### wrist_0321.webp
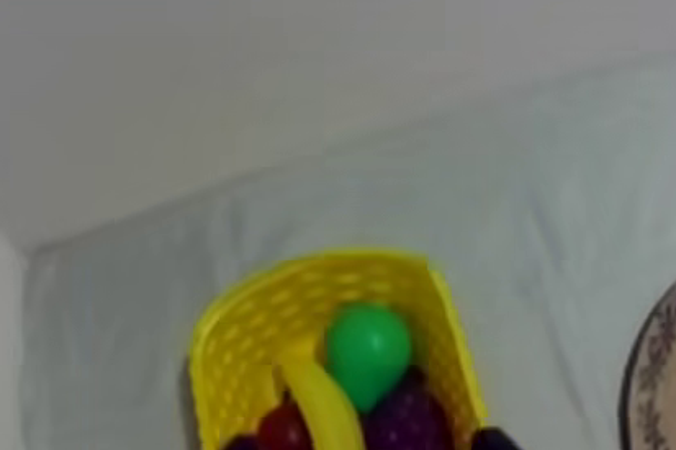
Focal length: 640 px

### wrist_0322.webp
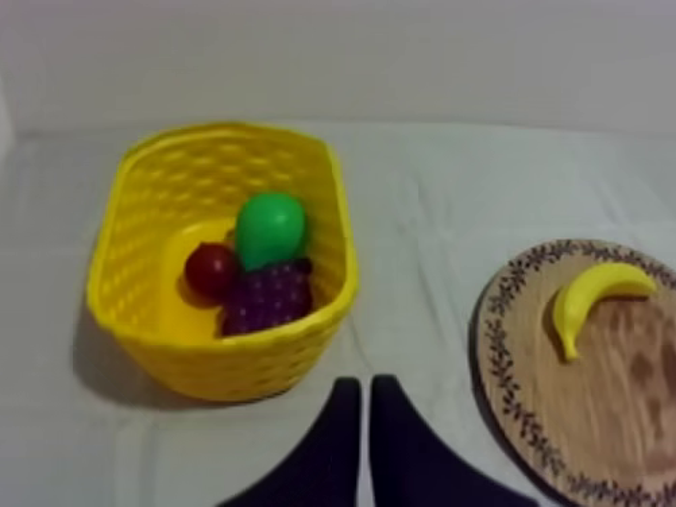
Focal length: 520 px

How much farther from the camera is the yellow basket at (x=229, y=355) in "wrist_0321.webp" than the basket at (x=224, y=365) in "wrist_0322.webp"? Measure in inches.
5.9 in
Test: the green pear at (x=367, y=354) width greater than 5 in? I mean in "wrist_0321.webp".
nope
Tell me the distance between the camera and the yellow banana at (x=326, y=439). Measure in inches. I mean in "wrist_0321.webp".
18.0 in
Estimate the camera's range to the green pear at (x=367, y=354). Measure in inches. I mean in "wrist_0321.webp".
18.5 in
